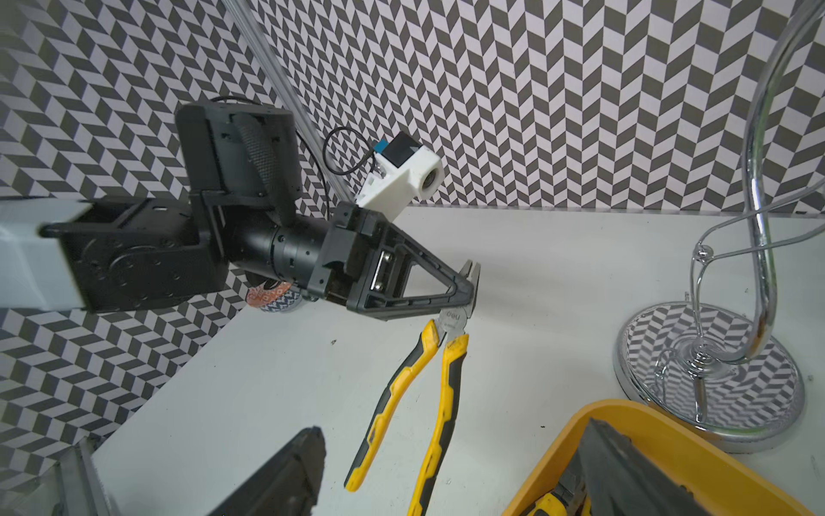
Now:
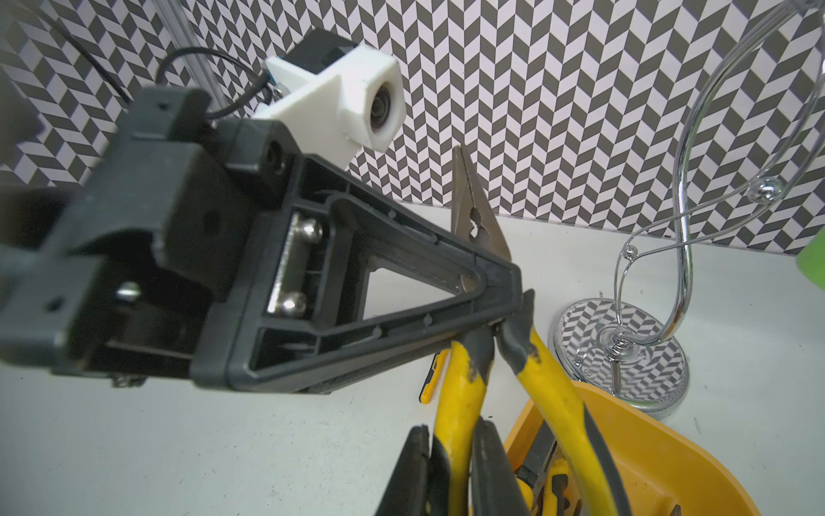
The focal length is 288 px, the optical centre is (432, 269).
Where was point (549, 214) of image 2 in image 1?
[627, 202]
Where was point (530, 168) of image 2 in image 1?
[597, 154]
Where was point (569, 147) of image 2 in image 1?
[643, 125]
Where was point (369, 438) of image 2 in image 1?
[426, 436]
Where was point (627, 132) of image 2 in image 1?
[721, 94]
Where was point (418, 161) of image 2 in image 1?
[475, 164]
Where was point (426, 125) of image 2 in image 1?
[479, 128]
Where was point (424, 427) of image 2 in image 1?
moved
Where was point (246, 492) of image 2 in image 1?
[332, 467]
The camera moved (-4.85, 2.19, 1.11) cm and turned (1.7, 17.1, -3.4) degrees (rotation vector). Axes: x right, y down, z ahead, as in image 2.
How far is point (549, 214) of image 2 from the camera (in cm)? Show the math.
In image 1: (627, 202)
Lens distortion: small
Without the rotation = (627, 202) rotated by (-1.7, -17.1, 3.4) degrees = (522, 227)
Disparity in x = 522 - 549 = -27 px
Pixels from centre = 522 - 432 = 90 px
Depth = (focal length · move right - pixels from centre · move ahead) / disparity = (288 · (-4.85) - 90 · 1.11) / (-27) = (-1396.8 - 99.9) / (-27) = -1496.7 / (-27) = 55.4 cm
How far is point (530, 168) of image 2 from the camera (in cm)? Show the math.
In image 1: (597, 154)
Lens distortion: small
Without the rotation = (597, 154) rotated by (-1.7, -17.1, 3.4) degrees = (501, 182)
Disparity in x = 501 - 530 = -29 px
Pixels from centre = 501 - 432 = 69 px
Depth = (focal length · move right - pixels from centre · move ahead) / disparity = (288 · (-4.85) - 69 · 1.11) / (-29) = (-1396.8 - 76.59) / (-29) = -1473.39 / (-29) = 50.8 cm
